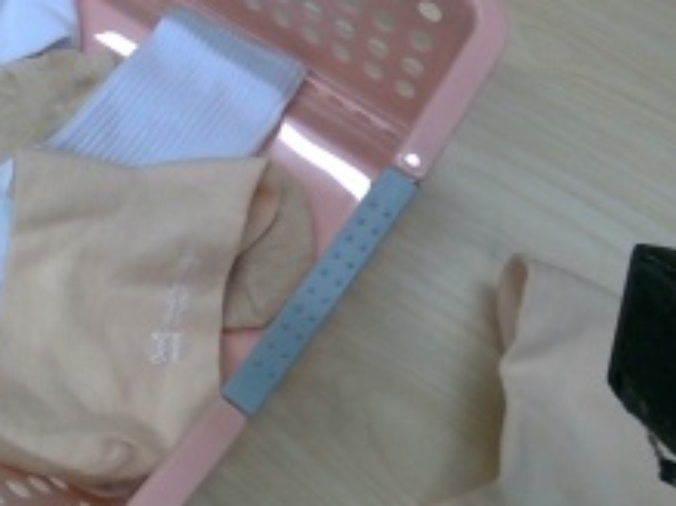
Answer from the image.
The camera sees the basket at column 458, row 50 at a depth of 8.9 inches.
The camera sees the spot at pixel column 282, row 242 at a depth of 10.3 inches.
The camera sees the loose tan sock at column 563, row 467 at a depth of 9.6 inches.
The camera sees the white sock at column 183, row 91 at a depth of 10.8 inches.
